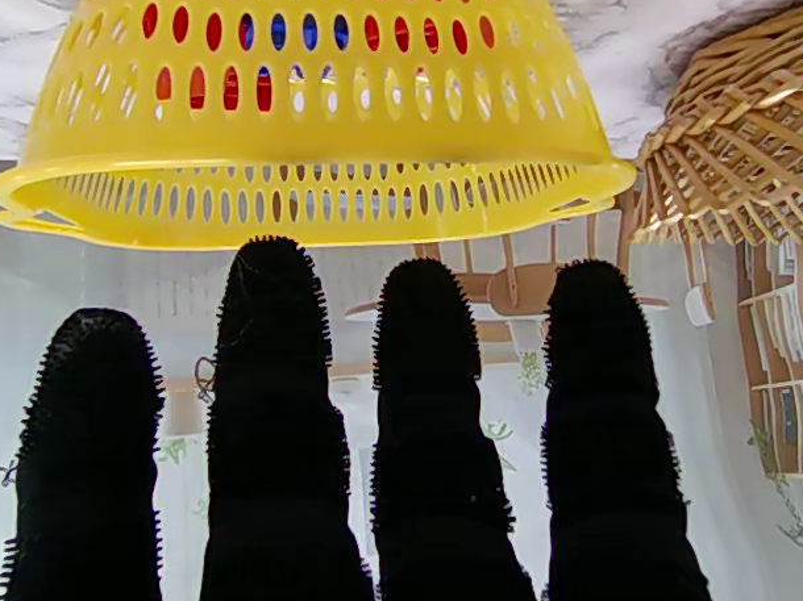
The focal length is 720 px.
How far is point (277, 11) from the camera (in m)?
0.162
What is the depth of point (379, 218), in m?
0.305
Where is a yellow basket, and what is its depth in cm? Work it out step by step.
Location: (315, 87)
Edges: (44, 87), (586, 87)
Apparent size = 586 - 44 = 542 px
Physical size ≈ 12.8 cm
Depth = focal length * physical size / apparent size = 720 * 12.8 / 542 = 17.0 cm
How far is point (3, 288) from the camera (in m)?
0.606
